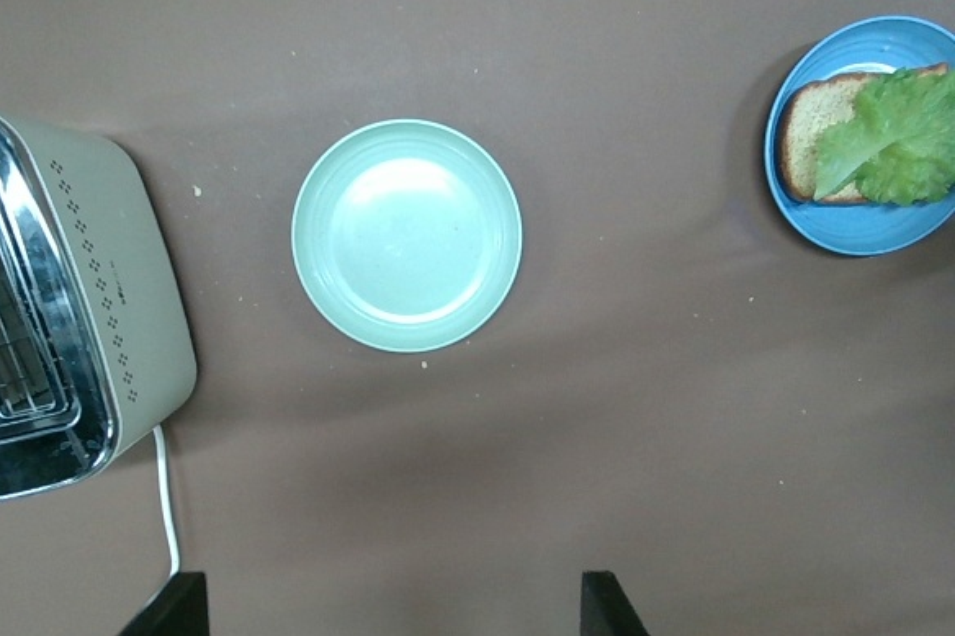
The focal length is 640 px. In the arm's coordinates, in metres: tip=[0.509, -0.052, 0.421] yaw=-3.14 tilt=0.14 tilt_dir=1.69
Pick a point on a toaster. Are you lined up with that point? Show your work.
Toaster: at (33, 231)
Spot straight below the gripper: (417, 307)
Error right in the picture ~ -0.230 m
Error up in the picture ~ 0.083 m
Picture right, in the arm's axes = (cos(yaw), sin(yaw)) = (cos(-3.14), sin(-3.14)) = (-1.000, -0.002)
Picture up, in the arm's axes = (-sin(yaw), cos(yaw)) = (0.002, -1.000)
Move = error right * picture right + error up * picture up = -0.230 * (-1.000, -0.002) + 0.083 * (0.002, -1.000) = (0.230, -0.083) m
Goal = tip + move = (0.509, -0.052) + (0.230, -0.083) = (0.739, -0.135) m
Length of the move = sqrt(0.230**2 + (-0.083)**2) = 0.245 m
Lined up (within 0.02 m)? 0.245 >= 0.02, so no
